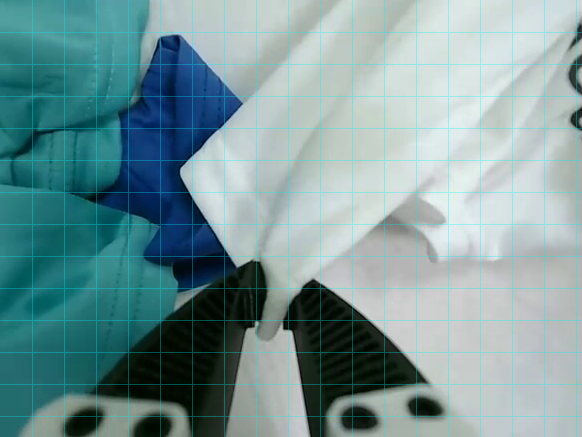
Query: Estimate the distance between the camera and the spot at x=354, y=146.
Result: 13.2 centimetres
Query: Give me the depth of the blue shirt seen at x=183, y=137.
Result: 15.1 centimetres
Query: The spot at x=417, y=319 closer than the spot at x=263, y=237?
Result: no
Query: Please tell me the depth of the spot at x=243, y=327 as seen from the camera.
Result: 11.5 centimetres
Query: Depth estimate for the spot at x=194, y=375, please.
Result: 8.6 centimetres
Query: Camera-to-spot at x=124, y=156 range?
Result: 16.0 centimetres
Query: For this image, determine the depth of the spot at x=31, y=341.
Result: 11.1 centimetres
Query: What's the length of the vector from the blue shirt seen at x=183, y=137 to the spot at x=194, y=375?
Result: 9.3 centimetres
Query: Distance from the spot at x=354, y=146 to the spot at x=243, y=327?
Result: 6.5 centimetres
